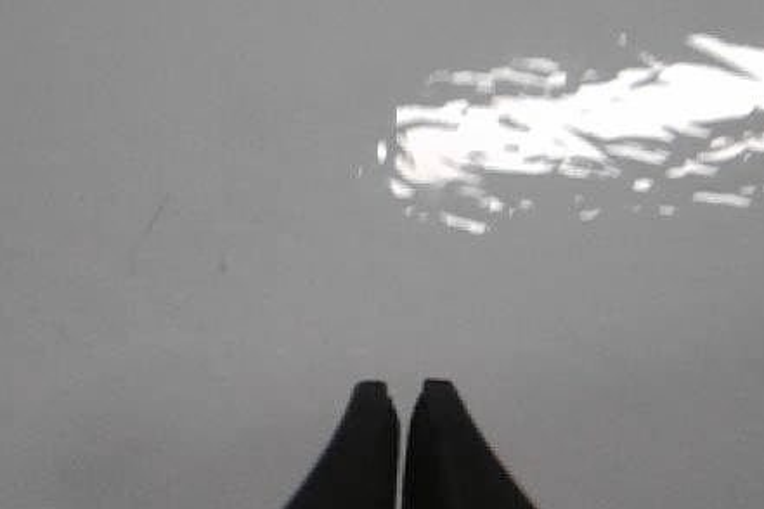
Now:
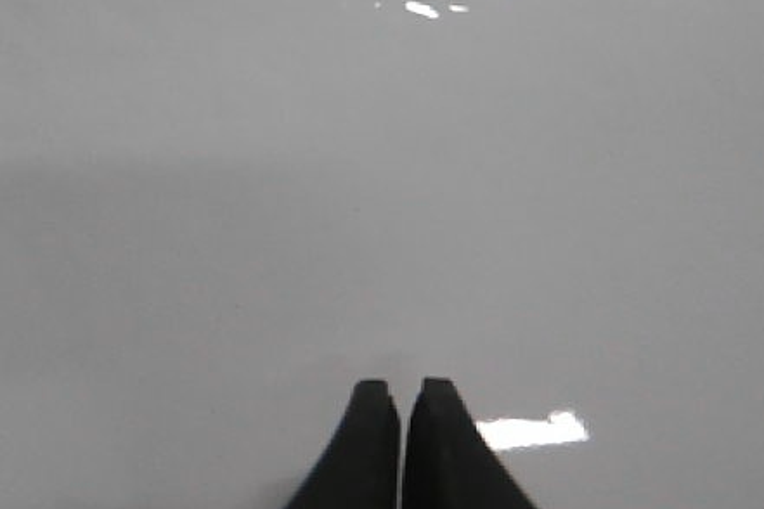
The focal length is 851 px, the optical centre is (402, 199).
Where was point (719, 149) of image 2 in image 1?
[704, 452]
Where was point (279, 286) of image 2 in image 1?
out of view
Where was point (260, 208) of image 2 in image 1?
out of view
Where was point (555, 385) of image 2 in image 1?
out of view
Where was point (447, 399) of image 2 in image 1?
on the gripper
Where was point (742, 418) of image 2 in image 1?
out of view
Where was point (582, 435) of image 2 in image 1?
out of view
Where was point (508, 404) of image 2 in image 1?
out of view
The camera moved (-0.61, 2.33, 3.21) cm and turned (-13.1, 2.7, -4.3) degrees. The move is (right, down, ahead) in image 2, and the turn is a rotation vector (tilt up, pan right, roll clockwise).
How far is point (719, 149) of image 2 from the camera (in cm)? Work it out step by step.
Match in image 1: (704, 452)
Lens distortion: small
Corrected for the turn = (704, 452) rotated by (13.1, -2.7, 4.3) degrees = (636, 267)
Parallax in y = 267 − 149 = 118 px
Pixels from centre = 267 − 199 = 68 px
Depth = (focal length × move down − pixels from centre × move ahead) ÷ parallax = (851 × 2.33 − 68 × 3.21) ÷ 118 = (1982.83 − 218.28) ÷ 118 = 1764.55 ÷ 118 = 15.0 cm
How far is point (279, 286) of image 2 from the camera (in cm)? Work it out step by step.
Match in image 1: out of view, so can't triangulate
Estimated depth ≈ 14.7 cm
